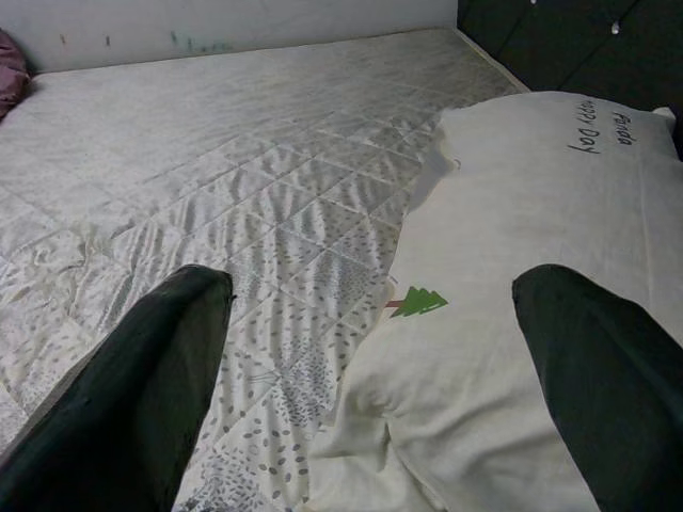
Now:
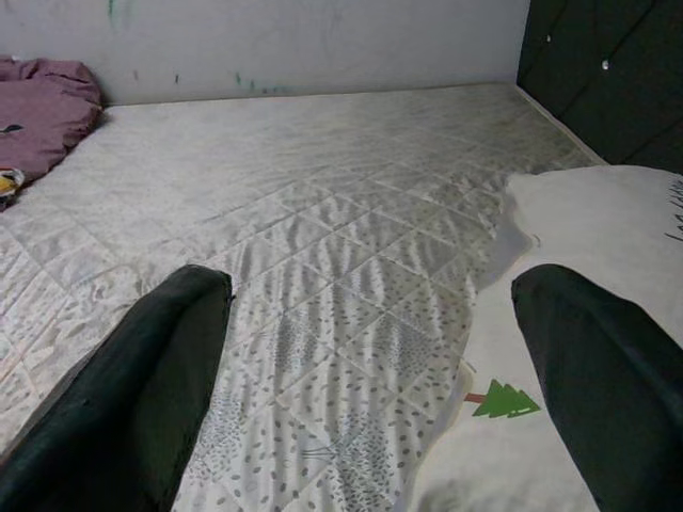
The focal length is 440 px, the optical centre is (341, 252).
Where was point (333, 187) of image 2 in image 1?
[275, 138]
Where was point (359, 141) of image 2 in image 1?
[300, 93]
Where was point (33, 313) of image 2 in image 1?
out of view
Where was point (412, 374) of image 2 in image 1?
[351, 301]
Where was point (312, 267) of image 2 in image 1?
[255, 214]
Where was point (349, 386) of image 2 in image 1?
[292, 317]
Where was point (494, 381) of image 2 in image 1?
[412, 287]
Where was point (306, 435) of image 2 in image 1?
[252, 363]
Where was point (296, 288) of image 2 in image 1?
[239, 235]
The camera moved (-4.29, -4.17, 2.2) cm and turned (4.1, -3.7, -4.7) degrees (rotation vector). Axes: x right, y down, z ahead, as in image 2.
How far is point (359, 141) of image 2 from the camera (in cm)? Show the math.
Same point in image 1: (300, 93)
Lens distortion: small
Without the rotation = (300, 93) rotated by (-4.1, 3.7, 4.7) degrees = (341, 127)
Shift in x = 341 − 359 = -18 px
Pixels from centre = 341 − 341 = 0 px
Depth = (focal length × move right − pixels from centre × move ahead) / shift = (440 × (-4.29) − 0 × 2.2) / (-18) = (-1887.6 − 0) / (-18) = -1887.6 / (-18) = 104.9 cm
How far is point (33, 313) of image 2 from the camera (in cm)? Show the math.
Same point in image 1: out of view, so can't triangulate
Estimated depth ≈ 63.5 cm
